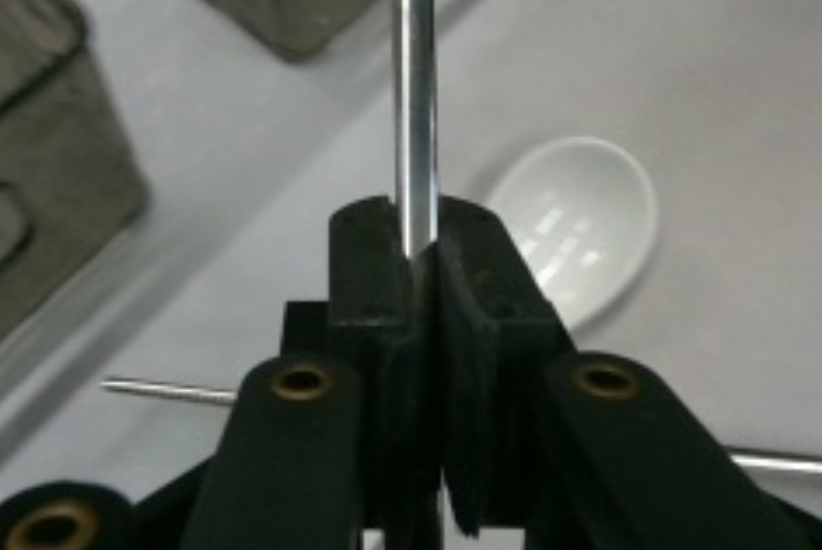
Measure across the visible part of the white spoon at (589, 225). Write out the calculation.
Actual span ≈ 4.3 cm
Edge pixels: (541, 149), (627, 285)
Span in pixels = √((627 − 541)² + (285 − 149)²) = 161 px
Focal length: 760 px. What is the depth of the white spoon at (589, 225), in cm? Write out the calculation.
Depth = focal length × actual span ÷ span in pixels = 760 × 4.3 ÷ 161 = 20.3 cm
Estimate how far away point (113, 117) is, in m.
0.181
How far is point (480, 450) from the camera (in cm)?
7.8
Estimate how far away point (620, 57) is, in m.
0.249
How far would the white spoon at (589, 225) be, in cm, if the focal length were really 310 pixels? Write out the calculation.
Depth = focal length × actual span ÷ span in pixels = 310 × 4.3 ÷ 161 = 8.3 cm
